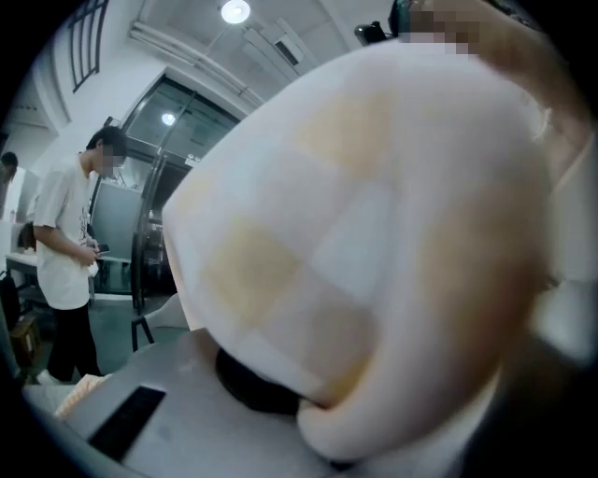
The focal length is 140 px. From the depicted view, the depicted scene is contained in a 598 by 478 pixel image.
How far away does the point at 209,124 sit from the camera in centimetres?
242.0

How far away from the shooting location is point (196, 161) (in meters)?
2.253

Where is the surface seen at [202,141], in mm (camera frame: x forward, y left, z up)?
(2375, 2205, 2144)

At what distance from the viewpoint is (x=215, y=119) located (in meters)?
2.491

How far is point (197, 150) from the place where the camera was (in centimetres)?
233.6

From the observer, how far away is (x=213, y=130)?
2.522 m

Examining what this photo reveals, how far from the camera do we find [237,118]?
2.877m

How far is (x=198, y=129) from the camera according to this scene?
2244mm

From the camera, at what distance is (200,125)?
225.8 cm

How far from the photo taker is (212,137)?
100.31 inches
